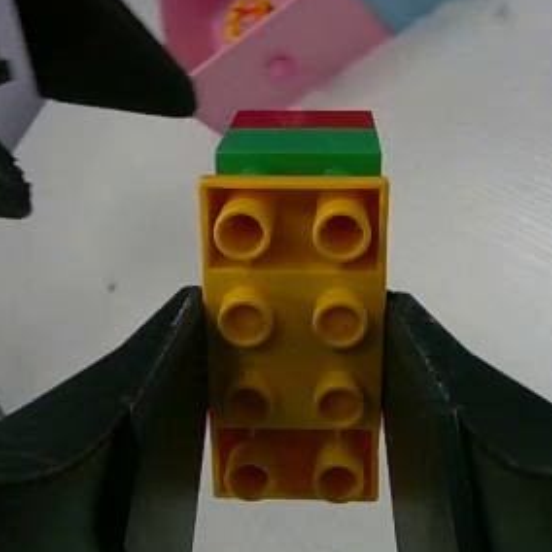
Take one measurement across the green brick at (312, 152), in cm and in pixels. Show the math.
Actual size ≈ 3.0 cm
Edge pixels: (216, 152), (379, 152)
Size in the image = 379 − 216 = 163 px
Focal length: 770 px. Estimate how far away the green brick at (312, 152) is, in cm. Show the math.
Distance from the camera = focal length × actual size / size in the image = 770 × 3.0 / 163 = 14.2 cm
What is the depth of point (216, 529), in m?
0.445
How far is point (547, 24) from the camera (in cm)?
46.0
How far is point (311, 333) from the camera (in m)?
0.134
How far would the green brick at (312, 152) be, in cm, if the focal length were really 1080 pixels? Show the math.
Distance from the camera = focal length × actual size / size in the image = 1080 × 3.0 / 163 = 19.9 cm
